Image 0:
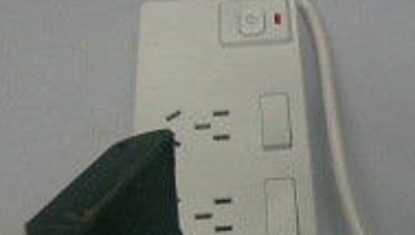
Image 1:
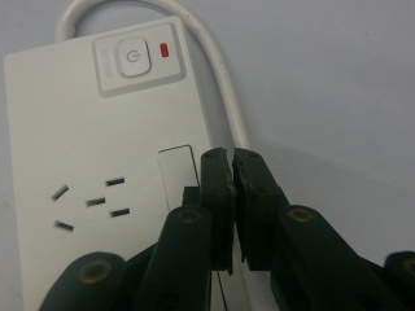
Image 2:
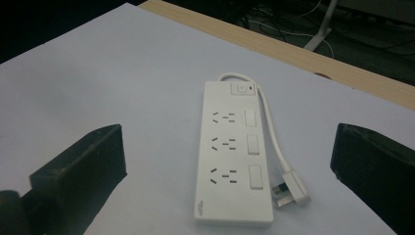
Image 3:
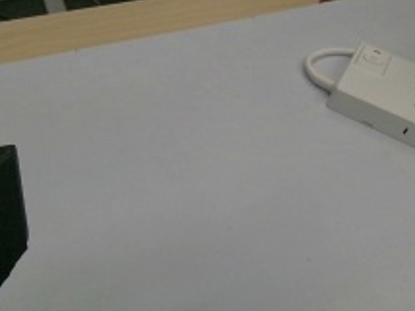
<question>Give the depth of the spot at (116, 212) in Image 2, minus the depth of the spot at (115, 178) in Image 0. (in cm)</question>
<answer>17.5 centimeters.</answer>
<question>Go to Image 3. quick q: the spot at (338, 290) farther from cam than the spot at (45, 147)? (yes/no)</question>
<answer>No.</answer>
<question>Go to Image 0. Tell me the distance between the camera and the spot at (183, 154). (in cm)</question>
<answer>About 23.3 centimeters.</answer>
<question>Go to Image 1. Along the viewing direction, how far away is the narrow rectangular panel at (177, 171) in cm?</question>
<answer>About 11.2 centimeters.</answer>
